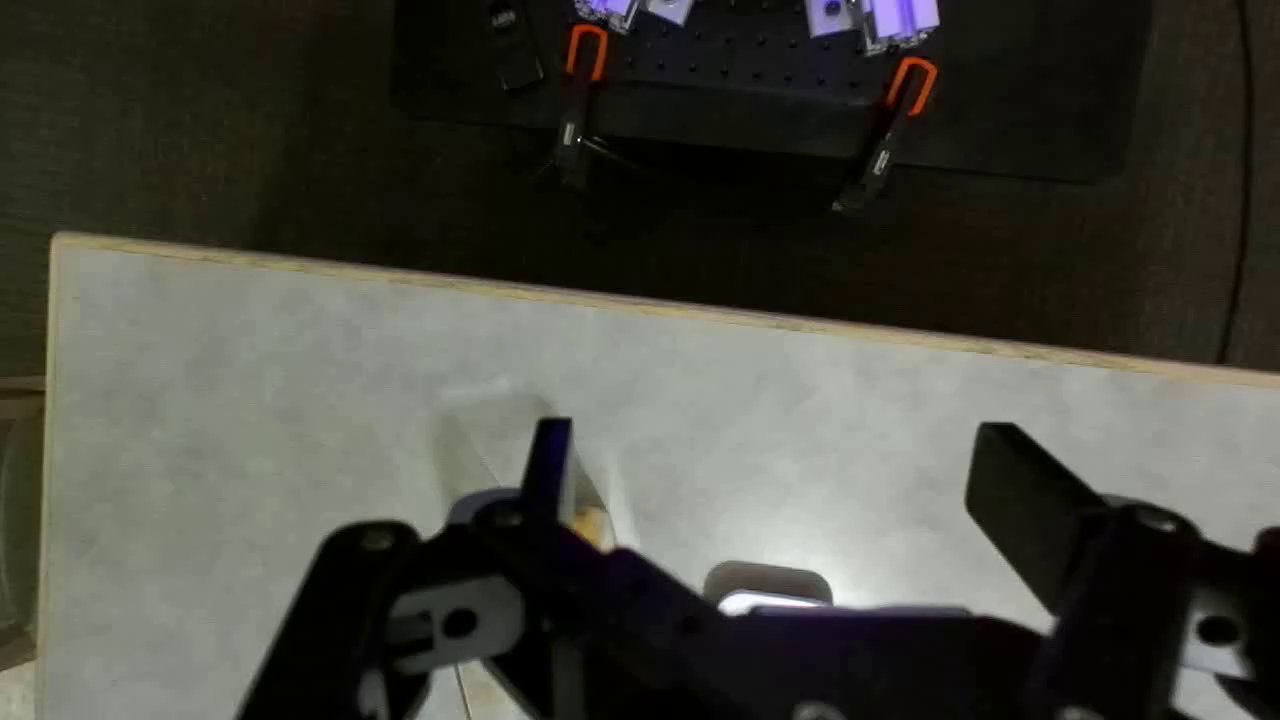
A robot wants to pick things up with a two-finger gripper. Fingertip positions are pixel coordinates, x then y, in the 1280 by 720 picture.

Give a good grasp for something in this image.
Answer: [[867, 116], [915, 133]]

